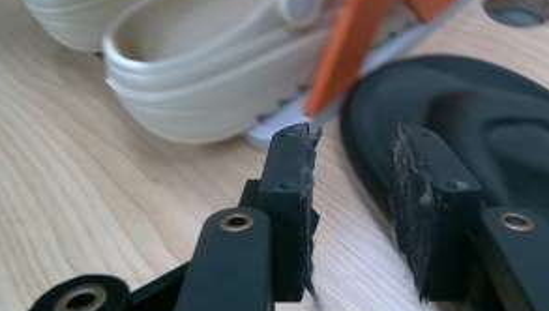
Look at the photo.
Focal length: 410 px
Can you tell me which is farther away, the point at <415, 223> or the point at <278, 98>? the point at <278, 98>
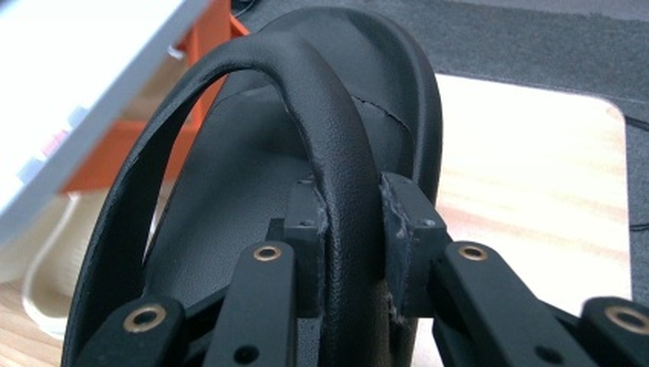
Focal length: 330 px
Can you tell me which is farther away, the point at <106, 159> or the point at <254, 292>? the point at <106, 159>
